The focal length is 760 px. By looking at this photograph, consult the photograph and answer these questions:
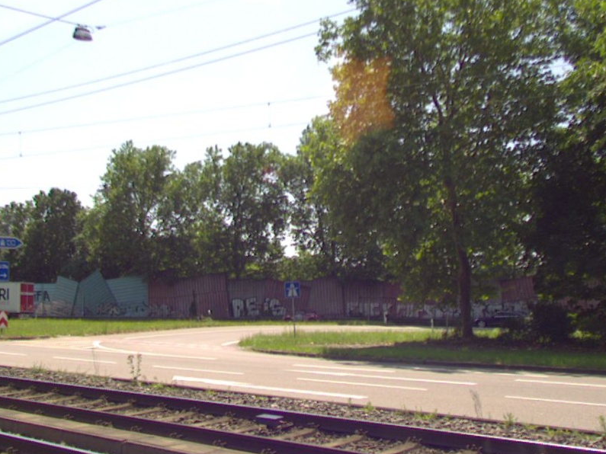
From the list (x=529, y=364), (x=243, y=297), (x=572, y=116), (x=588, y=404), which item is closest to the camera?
(x=588, y=404)

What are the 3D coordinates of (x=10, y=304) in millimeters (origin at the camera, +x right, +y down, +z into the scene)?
(-29457, 7519, 74703)

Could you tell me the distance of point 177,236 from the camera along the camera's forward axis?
254 feet

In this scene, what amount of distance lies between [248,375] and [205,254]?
5794cm

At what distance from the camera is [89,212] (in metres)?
79.1

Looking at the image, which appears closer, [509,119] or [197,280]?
[509,119]

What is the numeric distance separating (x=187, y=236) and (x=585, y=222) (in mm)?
54379

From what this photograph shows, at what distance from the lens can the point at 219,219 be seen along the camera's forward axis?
77540 millimetres

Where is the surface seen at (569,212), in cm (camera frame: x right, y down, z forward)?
(938, -43, 2753)

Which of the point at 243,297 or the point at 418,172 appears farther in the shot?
the point at 243,297

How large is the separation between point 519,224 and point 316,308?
4703 centimetres

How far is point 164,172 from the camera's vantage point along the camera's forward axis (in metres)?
76.2

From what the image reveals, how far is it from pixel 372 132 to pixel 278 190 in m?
47.6

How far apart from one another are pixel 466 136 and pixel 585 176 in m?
4.75

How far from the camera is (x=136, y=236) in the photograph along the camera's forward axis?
7625cm

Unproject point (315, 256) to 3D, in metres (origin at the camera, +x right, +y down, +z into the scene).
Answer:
(1.22, 2.83, 73.45)

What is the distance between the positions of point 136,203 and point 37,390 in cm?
6613

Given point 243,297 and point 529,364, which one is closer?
point 529,364

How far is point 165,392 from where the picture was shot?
454 inches

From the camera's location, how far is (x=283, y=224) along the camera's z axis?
239ft

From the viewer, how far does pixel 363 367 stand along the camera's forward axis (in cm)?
1876

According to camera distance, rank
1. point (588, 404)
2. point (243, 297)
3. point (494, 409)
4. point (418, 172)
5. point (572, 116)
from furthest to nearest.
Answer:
point (243, 297) → point (572, 116) → point (418, 172) → point (588, 404) → point (494, 409)

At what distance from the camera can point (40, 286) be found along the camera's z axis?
252ft
